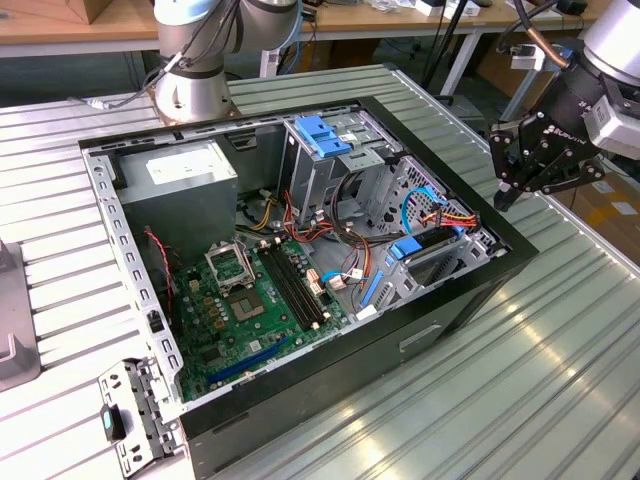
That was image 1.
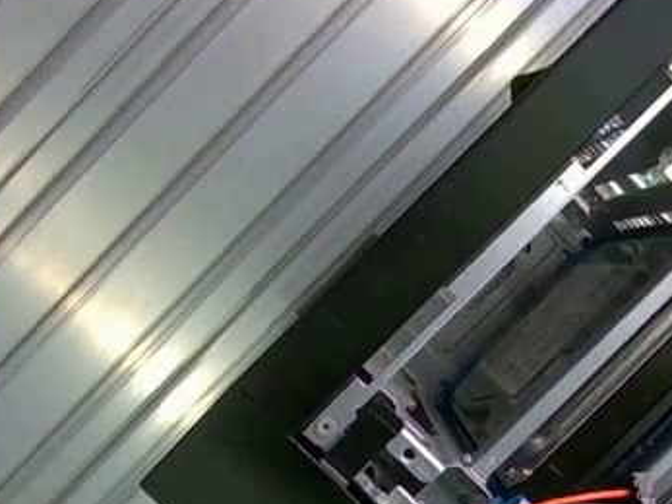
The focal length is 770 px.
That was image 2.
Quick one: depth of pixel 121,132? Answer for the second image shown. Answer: Approx. 36.3 cm.
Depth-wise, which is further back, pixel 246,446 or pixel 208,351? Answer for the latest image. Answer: Pixel 208,351.
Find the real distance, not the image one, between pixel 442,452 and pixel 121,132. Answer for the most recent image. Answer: Approx. 22.6 cm.
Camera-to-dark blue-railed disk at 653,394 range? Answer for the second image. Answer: Approx. 20.0 cm.
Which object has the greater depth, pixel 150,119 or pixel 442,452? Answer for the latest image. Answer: Pixel 150,119.
